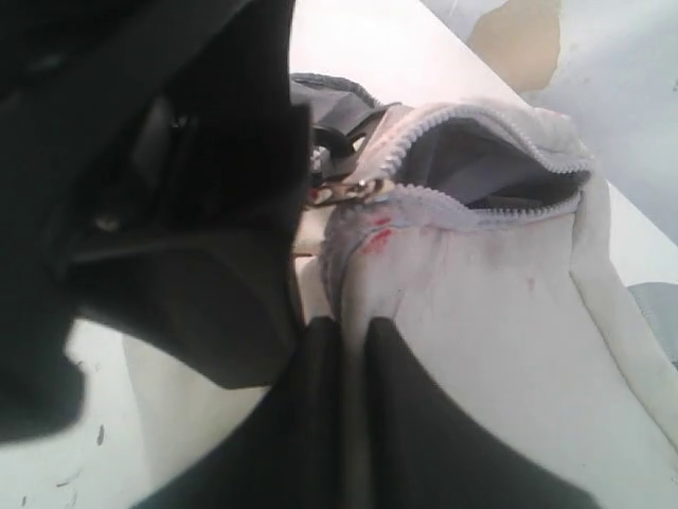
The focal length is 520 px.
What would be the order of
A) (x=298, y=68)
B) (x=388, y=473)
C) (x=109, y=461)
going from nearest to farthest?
(x=388, y=473) < (x=109, y=461) < (x=298, y=68)

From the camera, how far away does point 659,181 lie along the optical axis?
0.526m

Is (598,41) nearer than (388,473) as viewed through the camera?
No

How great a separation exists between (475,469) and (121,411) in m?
0.243

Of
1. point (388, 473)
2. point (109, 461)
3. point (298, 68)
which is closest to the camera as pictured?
point (388, 473)

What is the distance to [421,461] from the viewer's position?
0.214ft

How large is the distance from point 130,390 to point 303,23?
0.405 metres

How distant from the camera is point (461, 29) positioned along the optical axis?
0.635 meters

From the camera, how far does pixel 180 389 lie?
0.908 feet

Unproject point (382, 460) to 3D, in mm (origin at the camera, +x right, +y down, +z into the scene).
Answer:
(6, 30, 68)

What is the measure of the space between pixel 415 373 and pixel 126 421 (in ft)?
0.711

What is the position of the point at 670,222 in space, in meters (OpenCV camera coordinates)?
(0.335, -0.009, 0.532)

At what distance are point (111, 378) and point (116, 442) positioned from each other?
0.033 meters

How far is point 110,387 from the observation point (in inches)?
10.52

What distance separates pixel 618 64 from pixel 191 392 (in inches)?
19.50

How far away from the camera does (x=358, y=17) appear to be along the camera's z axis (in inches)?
23.05

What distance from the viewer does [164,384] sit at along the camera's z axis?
0.276m

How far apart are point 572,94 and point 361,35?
23.4cm

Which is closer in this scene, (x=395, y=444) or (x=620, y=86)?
(x=395, y=444)

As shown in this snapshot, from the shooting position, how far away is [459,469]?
2.49 inches

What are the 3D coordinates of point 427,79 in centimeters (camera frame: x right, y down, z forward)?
(9.5, -16.0, 55.3)

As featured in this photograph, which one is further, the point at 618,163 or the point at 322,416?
the point at 618,163

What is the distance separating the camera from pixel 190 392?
27.7cm
